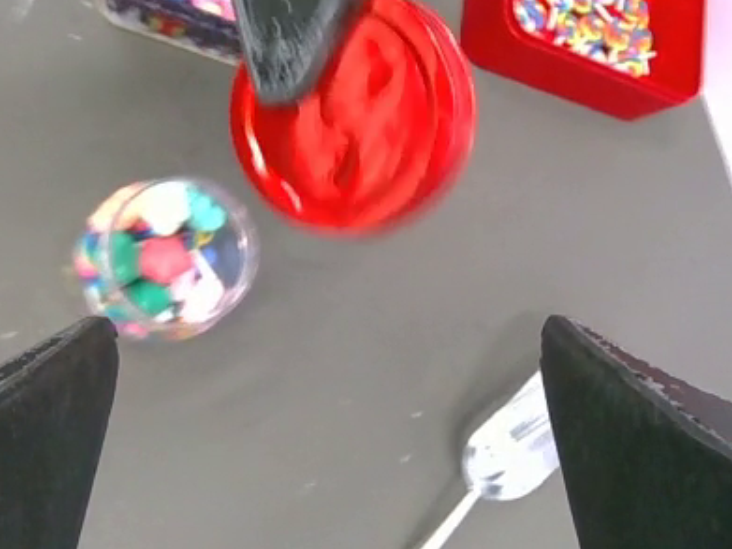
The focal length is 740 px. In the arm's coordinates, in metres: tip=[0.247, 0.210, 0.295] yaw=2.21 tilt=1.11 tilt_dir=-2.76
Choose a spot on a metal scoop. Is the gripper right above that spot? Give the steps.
Metal scoop: at (502, 458)
Spot straight below the gripper: (94, 348)
Offset right in the picture ≈ 0.249 m
Offset up in the picture ≈ -0.067 m
Picture right, in the arm's axes = (cos(yaw), sin(yaw)) = (cos(2.21), sin(2.21)) = (-0.597, 0.803)
Picture up, in the arm's axes = (-sin(yaw), cos(yaw)) = (-0.803, -0.597)
Move = offset right · picture right + offset up · picture up = 0.249 · (-0.597, 0.803) + (-0.067) · (-0.803, -0.597) = (-0.095, 0.240) m
Target = tip + move = (0.247, 0.210) + (-0.095, 0.240) = (0.152, 0.450) m
Distance to move = √((-0.095)² + 0.240²) = 0.258 m
Lined up (within 0.02 m)? 0.258 ≥ 0.02, so no
